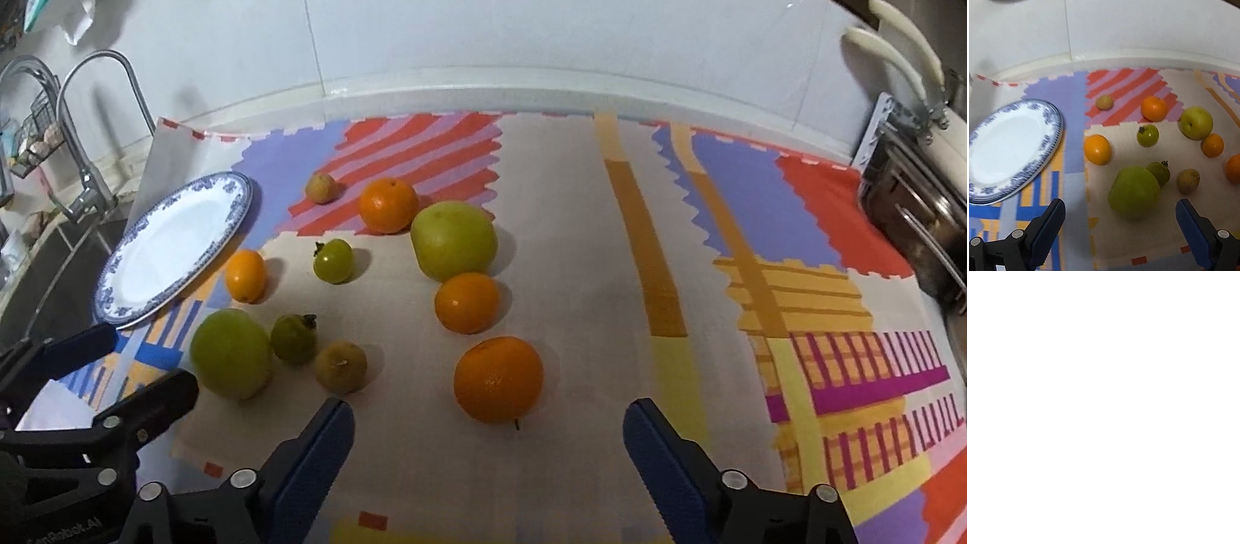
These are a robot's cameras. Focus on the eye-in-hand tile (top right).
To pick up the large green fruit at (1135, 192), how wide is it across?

4.3 centimeters

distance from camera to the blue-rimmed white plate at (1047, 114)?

25.1 centimeters

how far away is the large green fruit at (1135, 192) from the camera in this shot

13.6 centimeters

